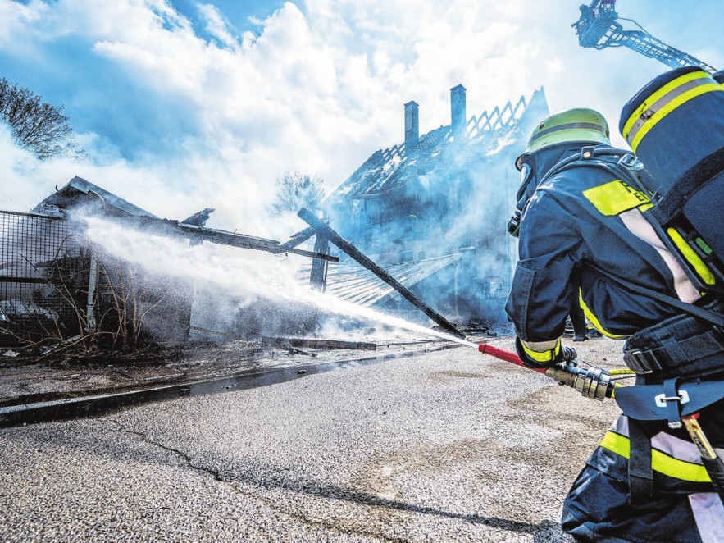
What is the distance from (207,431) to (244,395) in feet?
3.63

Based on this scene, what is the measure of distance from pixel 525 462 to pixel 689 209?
6.26 feet

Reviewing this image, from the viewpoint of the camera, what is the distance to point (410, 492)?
2135 millimetres

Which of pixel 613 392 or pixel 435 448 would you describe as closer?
pixel 613 392

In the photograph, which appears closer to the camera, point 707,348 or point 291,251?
point 707,348

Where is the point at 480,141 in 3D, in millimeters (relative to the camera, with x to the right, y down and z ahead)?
(5943, -6463, 18547)

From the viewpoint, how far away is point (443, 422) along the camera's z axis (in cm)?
327

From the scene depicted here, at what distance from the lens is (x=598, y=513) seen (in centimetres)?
155

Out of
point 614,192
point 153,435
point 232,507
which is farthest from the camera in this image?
point 153,435

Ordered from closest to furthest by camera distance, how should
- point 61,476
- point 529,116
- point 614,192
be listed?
1. point 614,192
2. point 61,476
3. point 529,116

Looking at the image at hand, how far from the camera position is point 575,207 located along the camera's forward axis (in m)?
1.71

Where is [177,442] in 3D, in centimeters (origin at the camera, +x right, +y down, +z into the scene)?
(-132, 124, 292)

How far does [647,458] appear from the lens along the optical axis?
4.72 ft

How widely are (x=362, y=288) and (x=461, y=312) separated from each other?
5794mm

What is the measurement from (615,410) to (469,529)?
254 centimetres

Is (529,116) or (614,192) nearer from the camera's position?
(614,192)

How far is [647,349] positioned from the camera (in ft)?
4.89

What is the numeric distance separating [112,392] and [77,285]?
4670 millimetres

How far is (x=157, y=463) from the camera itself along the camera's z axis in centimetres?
257

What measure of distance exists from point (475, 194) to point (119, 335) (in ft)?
48.7

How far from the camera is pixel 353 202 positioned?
24101 millimetres

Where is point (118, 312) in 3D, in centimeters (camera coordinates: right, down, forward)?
(-412, 70, 699)

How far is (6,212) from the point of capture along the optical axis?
749 cm
